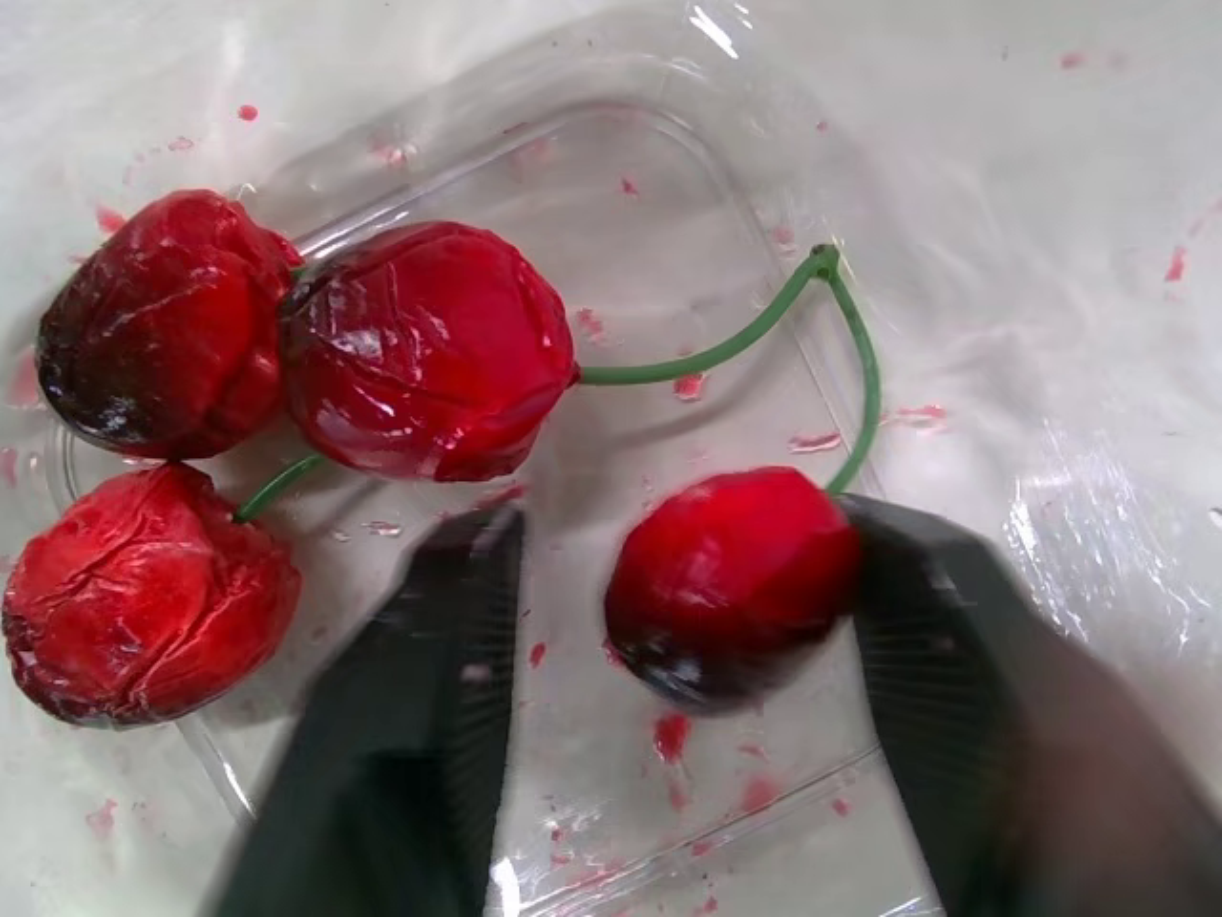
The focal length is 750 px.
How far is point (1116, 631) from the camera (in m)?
0.103
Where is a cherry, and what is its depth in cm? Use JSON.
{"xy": [736, 572], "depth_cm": 7.9}
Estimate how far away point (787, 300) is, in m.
0.107
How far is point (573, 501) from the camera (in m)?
0.109
